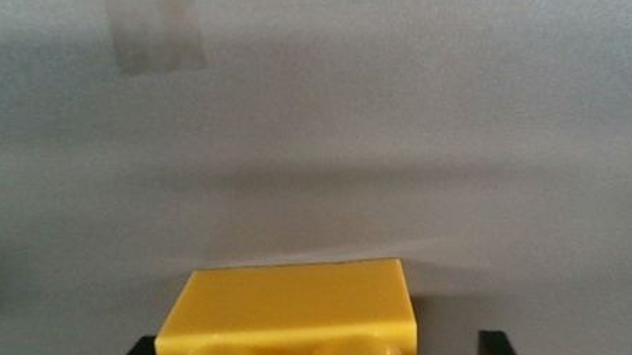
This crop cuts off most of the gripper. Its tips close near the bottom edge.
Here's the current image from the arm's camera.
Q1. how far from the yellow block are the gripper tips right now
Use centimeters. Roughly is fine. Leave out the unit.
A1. 4

